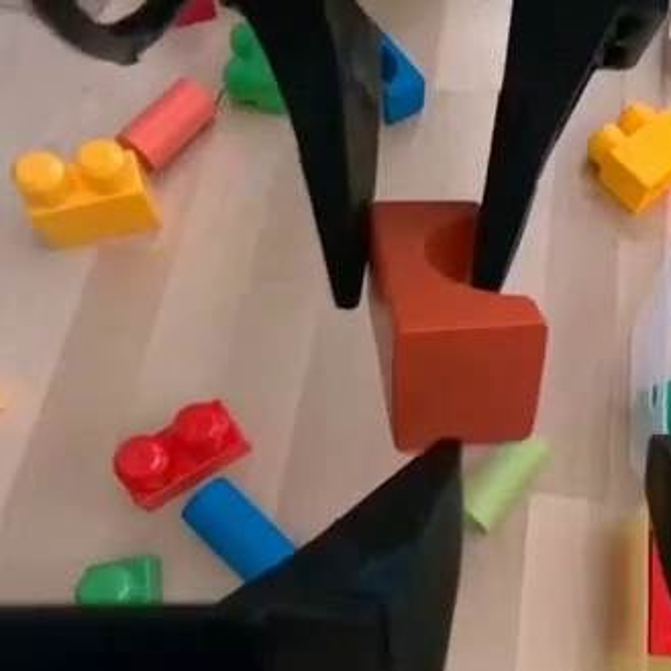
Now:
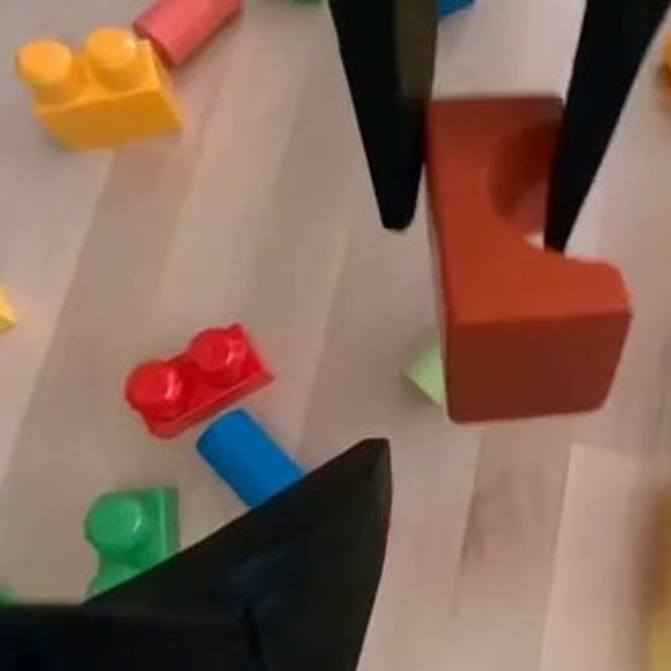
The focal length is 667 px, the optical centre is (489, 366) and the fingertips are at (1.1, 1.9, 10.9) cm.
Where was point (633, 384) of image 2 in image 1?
[582, 433]
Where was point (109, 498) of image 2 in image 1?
[97, 568]
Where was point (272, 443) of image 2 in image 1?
[253, 508]
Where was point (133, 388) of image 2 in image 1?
[121, 462]
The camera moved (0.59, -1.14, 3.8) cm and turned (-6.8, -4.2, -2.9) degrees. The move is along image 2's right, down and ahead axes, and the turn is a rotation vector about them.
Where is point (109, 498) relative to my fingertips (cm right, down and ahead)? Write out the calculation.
In image 1: (97, 568)
Lens distortion: small
With the camera's turn undone = (97, 568) rotated by (6.8, 4.2, 2.9) degrees = (162, 461)
Disparity in x = 162 - 109 = 53 px
Pixels from centre = 162 - 489 = -327 px
Depth = (focal length * move right - pixels from centre * move ahead) / disparity = (667 * 0.59 - (-327) * 3.8) / 53 = (393.53 - (-1242.6)) / 53 = 1636.13 / 53 = 30.9 cm
Right of the camera ~ -17.9 cm
Down from the camera ~ 6.2 cm
Offset = (right, down, depth) - fingertips = (-17.9, 6.2, 30.9) - (1.1, 1.9, 10.9) = (-19.0, 4.3, 20.0) cm
Between the fingers? no
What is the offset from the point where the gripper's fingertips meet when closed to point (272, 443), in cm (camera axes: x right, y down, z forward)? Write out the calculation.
In image 1: (253, 508)
Lens distortion: small
With the camera's turn undone = (253, 508) rotated by (6.8, 4.2, 2.9) degrees = (306, 414)
Disparity in x = 306 - 272 = 34 px
Pixels from centre = 306 - 489 = -183 px
Depth = (focal length * move right - pixels from centre * move ahead) / disparity = (667 * 0.59 - (-183) * 3.8) / 34 = (393.53 - (-695.4)) / 34 = 1088.93 / 34 = 32.0 cm
Right of the camera = (x - centre x) * depth / focal length = (272 - 489) * 32.0 / 667 = -10.4 cm
Down from the camera = (y - centre y) * depth / focal length = (443 - 366) * 32.0 / 667 = 3.7 cm
Offset = (right, down, depth) - fingertips = (-10.4, 3.7, 32.0) - (1.1, 1.9, 10.9) = (-11.5, 1.8, 21.1) cm
Between the fingers? no
